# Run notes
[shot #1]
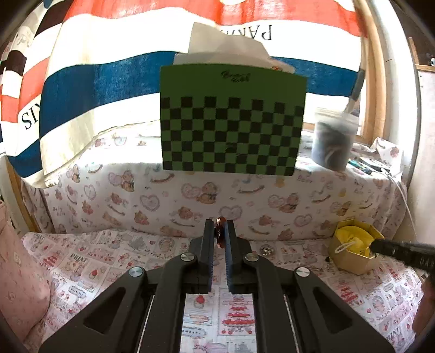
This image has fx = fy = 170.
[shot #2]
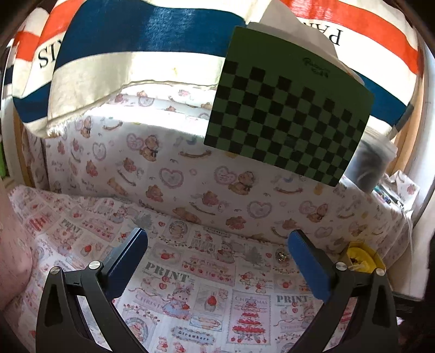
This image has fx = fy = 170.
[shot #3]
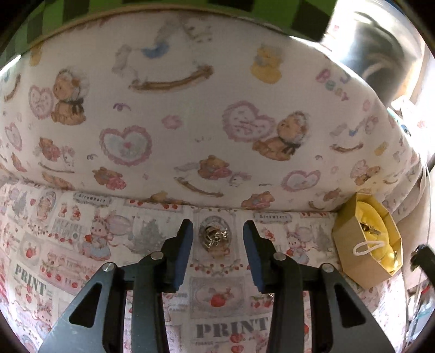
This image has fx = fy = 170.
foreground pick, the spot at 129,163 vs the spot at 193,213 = spot at 129,163
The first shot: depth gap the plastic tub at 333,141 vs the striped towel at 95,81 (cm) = 8
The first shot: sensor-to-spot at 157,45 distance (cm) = 16
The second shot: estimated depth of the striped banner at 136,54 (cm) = 13
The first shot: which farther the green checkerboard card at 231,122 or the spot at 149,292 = green checkerboard card at 231,122
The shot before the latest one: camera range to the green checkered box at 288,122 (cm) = 15
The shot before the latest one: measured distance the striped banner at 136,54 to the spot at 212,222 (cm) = 25
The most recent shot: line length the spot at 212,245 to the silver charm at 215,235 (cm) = 1
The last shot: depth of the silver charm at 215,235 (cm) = 13
